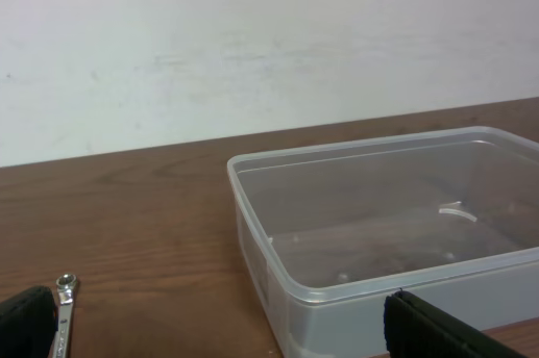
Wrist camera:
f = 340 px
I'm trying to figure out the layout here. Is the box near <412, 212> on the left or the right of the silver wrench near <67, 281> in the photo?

right

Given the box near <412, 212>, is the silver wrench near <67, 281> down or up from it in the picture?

down

